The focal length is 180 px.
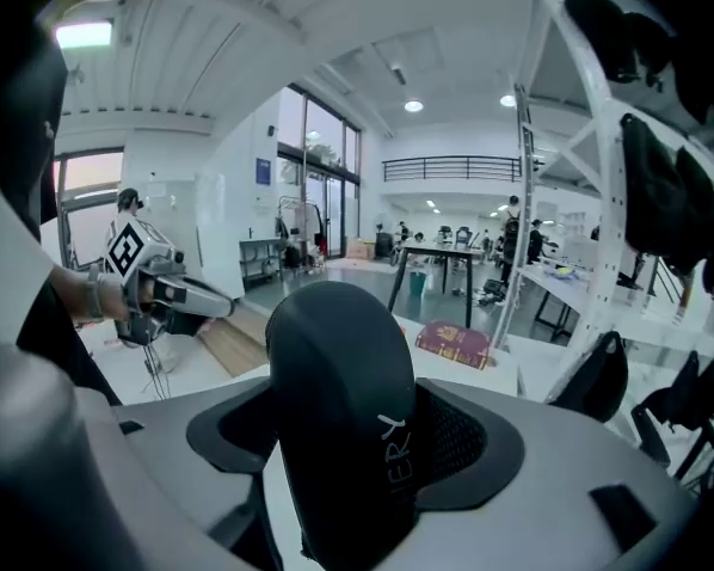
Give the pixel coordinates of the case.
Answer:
(339, 400)

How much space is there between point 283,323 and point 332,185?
17.277 ft

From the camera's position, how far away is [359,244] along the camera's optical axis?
5.111 meters

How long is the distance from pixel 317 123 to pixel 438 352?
5367 millimetres

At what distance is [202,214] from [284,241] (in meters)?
1.482

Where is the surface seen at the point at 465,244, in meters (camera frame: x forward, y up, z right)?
(1.503, 0.383, 1.002)

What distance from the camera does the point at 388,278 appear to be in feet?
10.902

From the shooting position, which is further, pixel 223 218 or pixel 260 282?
pixel 260 282

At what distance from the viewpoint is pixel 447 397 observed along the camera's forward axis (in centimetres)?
7.2

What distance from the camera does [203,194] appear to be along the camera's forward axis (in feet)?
5.410

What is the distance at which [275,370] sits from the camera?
0.082m

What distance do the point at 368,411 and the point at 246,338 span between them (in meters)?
1.837

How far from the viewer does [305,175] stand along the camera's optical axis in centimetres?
353.1

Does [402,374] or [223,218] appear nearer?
[402,374]

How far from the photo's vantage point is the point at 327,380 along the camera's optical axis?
72mm

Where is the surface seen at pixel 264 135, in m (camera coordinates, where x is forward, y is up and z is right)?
(2.262, 2.495, -1.524)

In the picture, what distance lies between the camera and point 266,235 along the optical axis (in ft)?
8.794

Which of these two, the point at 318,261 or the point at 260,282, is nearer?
the point at 260,282
